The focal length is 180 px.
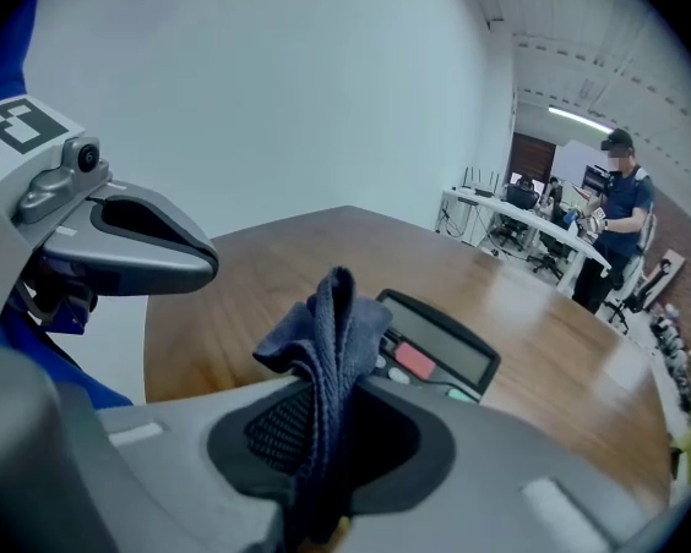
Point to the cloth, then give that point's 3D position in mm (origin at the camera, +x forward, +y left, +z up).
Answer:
(337, 327), at (104, 4, -29)

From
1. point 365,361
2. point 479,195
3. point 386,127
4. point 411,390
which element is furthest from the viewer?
point 479,195

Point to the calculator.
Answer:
(444, 346)

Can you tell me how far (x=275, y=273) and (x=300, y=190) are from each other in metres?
0.368

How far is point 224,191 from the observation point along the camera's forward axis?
403 millimetres

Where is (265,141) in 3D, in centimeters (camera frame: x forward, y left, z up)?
(41.1, 21.3, 36.9)

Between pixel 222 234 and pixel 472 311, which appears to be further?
pixel 222 234

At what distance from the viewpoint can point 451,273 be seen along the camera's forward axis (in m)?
0.318

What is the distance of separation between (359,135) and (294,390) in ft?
2.533

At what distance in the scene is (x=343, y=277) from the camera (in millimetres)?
117

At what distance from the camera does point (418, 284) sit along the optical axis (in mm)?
288

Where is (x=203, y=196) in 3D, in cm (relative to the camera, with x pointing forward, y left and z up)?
(37.2, 35.2, 20.5)

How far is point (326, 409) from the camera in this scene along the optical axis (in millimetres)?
73

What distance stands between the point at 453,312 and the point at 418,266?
0.122 m

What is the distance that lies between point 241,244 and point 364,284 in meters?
0.305

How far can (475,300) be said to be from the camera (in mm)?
259

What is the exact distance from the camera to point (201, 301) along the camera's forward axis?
0.226 meters

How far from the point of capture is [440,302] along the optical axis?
25.3 centimetres

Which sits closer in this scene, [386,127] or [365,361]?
[365,361]
